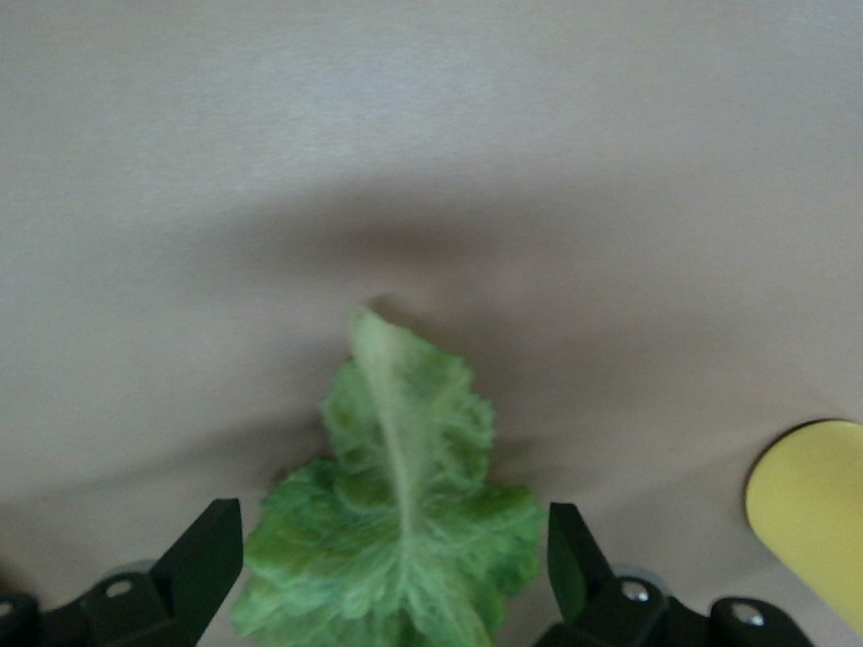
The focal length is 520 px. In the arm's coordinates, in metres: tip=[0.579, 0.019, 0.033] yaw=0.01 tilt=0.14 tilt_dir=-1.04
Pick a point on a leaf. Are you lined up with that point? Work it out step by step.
Leaf: at (384, 545)
Spot straight below the gripper: (399, 480)
Gap right in the picture ~ -0.005 m
Gap up in the picture ~ -0.027 m
Picture right, in the arm's axes = (cos(yaw), sin(yaw)) = (cos(0.01), sin(0.01)) = (1.000, 0.010)
Picture up, in the arm's axes = (-sin(yaw), cos(yaw)) = (-0.010, 1.000)
Move = gap right * picture right + gap up * picture up = -0.005 * (1.000, 0.010) + (-0.027) * (-0.010, 1.000) = (-0.005, -0.027) m
Goal = tip + move = (0.579, 0.019) + (-0.005, -0.027) = (0.574, -0.008) m
Length of the move = sqrt((-0.005)**2 + (-0.027)**2) = 0.027 m
Lined up (within 0.02 m)? 0.027 >= 0.02, so no
